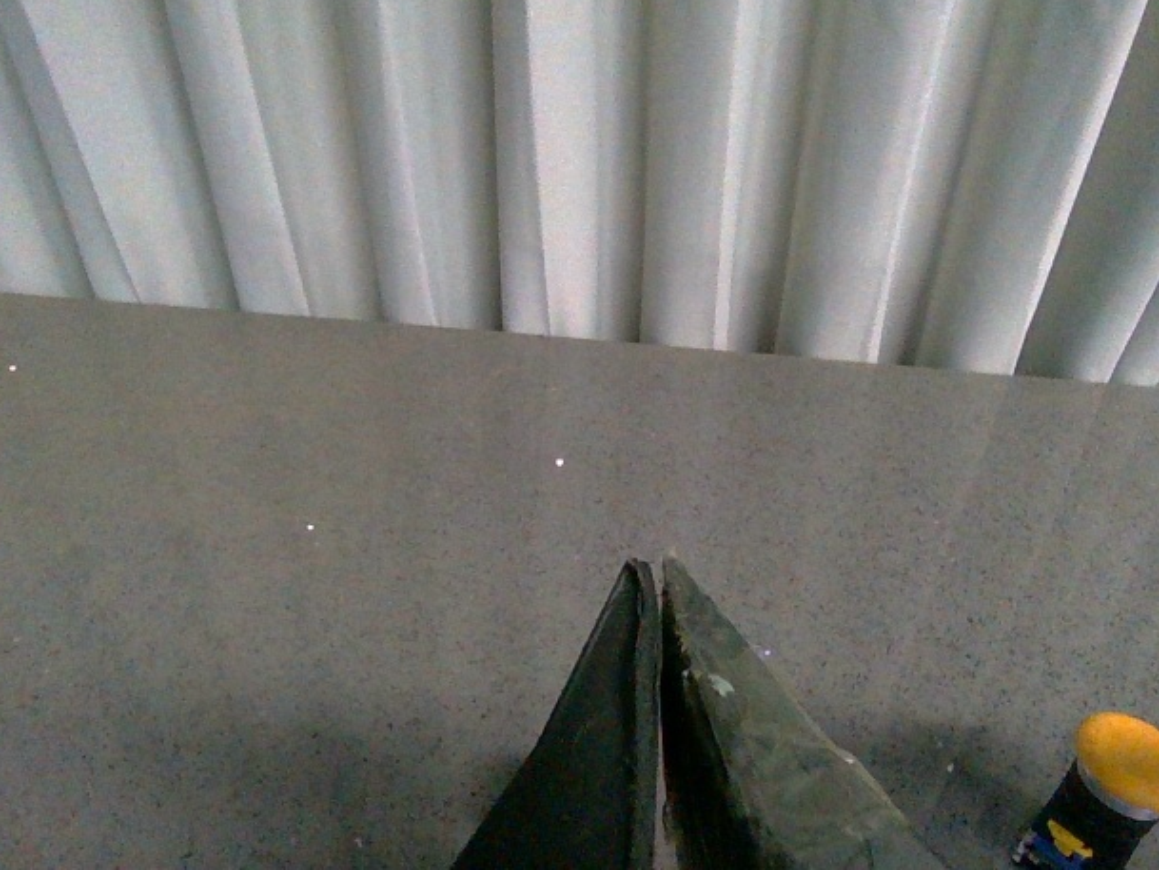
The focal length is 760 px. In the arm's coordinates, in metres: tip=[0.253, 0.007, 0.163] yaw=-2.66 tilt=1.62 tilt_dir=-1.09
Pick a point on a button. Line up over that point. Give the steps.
Button: at (1110, 789)
Spot straight below the gripper: below the picture
Error right in the picture ≈ 0.170 m
Error up in the picture ≈ 0.084 m
Picture right, in the arm's axes = (cos(yaw), sin(yaw)) = (cos(-2.66), sin(-2.66)) = (-0.886, -0.463)
Picture up, in the arm's axes = (-sin(yaw), cos(yaw)) = (0.463, -0.886)
Move = error right * picture right + error up * picture up = 0.170 * (-0.886, -0.463) + 0.084 * (0.463, -0.886) = (-0.112, -0.153) m
New position = tip + move = (0.253, 0.007) + (-0.112, -0.153) = (0.141, -0.146) m
Distance to move = sqrt((-0.112)^2 + (-0.153)^2) = 0.190 m
Lined up already (within 0.02 m)? 0.190 >= 0.02, so no
